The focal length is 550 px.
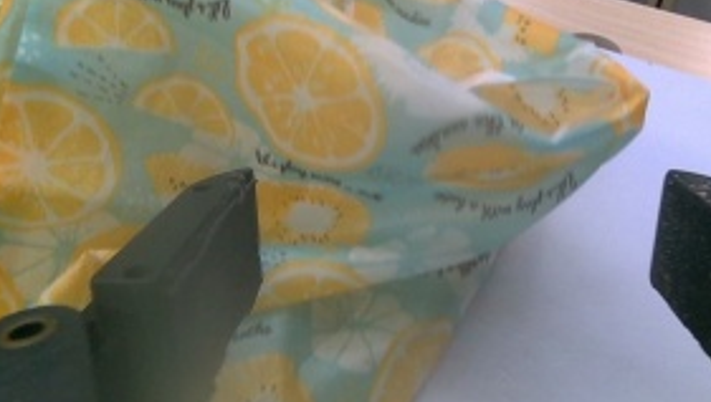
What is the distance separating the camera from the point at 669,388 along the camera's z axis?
20.4 centimetres

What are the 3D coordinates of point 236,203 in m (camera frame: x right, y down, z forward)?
(-0.018, 0.000, 0.088)

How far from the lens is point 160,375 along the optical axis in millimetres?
71

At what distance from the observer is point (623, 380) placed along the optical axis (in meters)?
0.207

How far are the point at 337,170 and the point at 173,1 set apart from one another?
6.9 centimetres

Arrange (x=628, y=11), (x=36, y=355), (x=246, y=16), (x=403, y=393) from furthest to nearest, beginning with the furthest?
(x=628, y=11), (x=403, y=393), (x=246, y=16), (x=36, y=355)

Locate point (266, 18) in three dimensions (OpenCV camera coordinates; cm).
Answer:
(-2.6, -5.4, 16.1)

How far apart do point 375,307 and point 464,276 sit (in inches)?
1.36

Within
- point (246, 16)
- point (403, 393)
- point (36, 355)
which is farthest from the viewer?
point (403, 393)

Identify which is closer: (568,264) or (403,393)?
(403,393)

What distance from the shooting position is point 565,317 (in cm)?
22.6

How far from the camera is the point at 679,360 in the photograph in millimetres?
211

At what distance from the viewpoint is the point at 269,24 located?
0.161m

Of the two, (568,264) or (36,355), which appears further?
(568,264)

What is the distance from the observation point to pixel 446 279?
19.7cm

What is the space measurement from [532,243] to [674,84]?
5.89 inches

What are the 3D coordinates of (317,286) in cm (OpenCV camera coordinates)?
(-1.1, 2.6, 17.4)

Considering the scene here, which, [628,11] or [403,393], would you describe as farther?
[628,11]

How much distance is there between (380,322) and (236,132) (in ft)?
0.262

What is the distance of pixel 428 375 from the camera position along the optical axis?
222mm

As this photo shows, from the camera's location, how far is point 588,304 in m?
0.228

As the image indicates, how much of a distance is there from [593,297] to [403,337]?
92 mm
